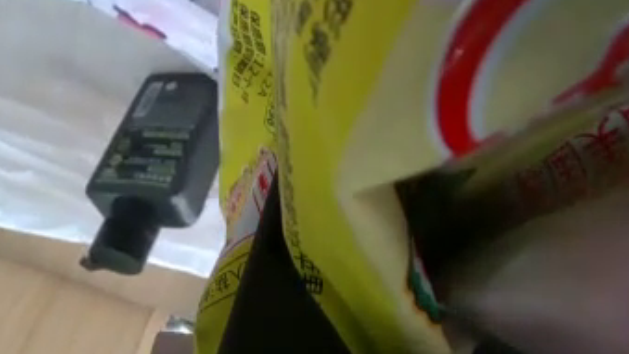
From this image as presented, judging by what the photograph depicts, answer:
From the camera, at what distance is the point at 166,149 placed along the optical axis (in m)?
0.368

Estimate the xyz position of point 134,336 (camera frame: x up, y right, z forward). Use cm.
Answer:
(-19.3, -21.9, 76.9)

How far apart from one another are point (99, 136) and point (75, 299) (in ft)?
1.314

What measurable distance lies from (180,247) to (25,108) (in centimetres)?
14.1

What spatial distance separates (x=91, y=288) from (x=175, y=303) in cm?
10.8

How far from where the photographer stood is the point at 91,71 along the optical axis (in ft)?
1.376

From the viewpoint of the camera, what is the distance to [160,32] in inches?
11.47

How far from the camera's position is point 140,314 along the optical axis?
78.2 centimetres

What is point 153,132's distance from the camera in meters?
0.379

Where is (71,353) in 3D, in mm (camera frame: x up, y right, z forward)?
(-202, -281, 731)

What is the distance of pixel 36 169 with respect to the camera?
402 mm

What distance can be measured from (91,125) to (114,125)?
0.048ft

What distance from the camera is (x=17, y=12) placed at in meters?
0.394

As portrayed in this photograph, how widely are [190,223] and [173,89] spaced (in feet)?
0.306

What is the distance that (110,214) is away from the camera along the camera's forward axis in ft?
1.174

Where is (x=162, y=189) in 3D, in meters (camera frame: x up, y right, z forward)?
(-0.007, -0.086, 0.349)

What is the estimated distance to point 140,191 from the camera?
352 mm
